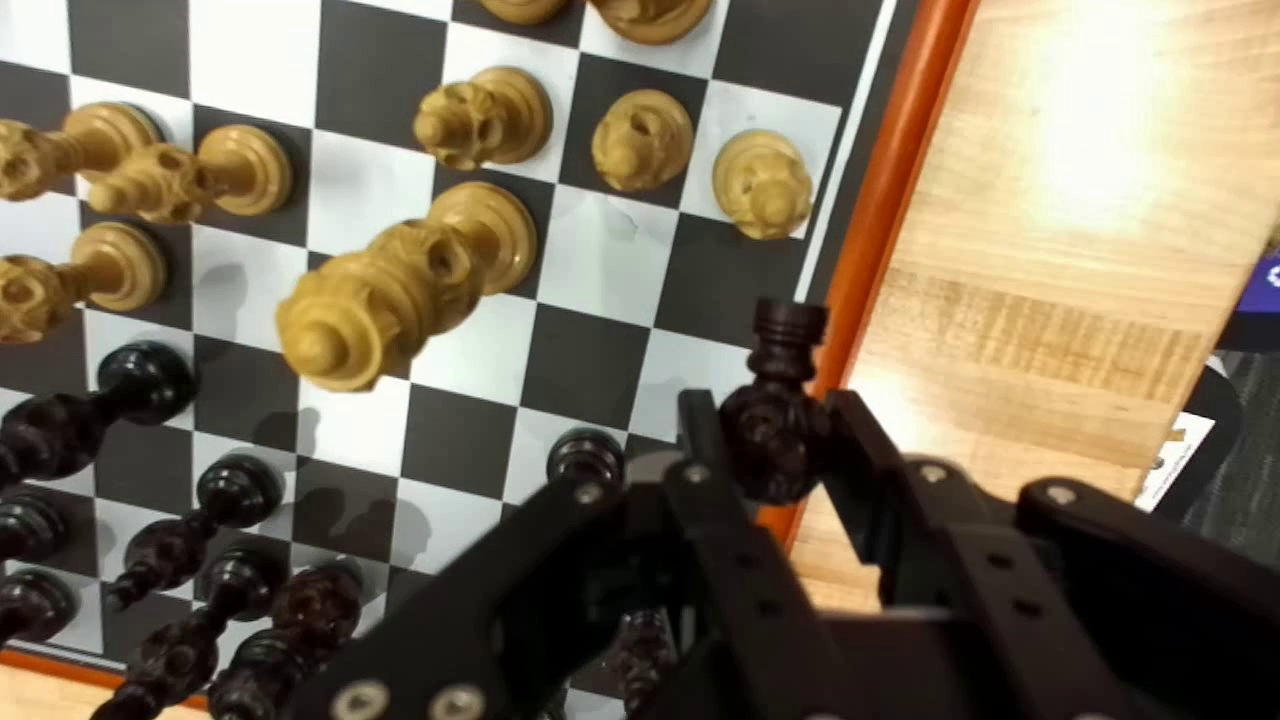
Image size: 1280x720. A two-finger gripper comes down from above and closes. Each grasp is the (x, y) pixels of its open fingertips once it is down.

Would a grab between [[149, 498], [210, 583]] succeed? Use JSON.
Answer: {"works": true}

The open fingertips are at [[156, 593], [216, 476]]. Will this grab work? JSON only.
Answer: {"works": true}

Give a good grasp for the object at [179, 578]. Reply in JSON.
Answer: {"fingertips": [[175, 601], [192, 470]]}

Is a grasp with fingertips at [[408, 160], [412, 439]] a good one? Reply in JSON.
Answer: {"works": true}

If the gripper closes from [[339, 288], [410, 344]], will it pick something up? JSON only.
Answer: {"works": false, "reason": "too_narrow"}

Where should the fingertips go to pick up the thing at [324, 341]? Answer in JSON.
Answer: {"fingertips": [[318, 209], [448, 388]]}

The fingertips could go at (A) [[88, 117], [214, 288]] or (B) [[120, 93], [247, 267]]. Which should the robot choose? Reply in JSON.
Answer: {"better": "B", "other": "slips"}

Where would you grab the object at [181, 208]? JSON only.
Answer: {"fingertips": [[129, 138], [251, 219]]}

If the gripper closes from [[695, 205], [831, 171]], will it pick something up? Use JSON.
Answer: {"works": true}

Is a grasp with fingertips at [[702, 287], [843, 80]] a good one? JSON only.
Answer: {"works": true}

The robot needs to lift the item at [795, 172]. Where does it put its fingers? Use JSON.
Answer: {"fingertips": [[694, 225], [835, 144]]}

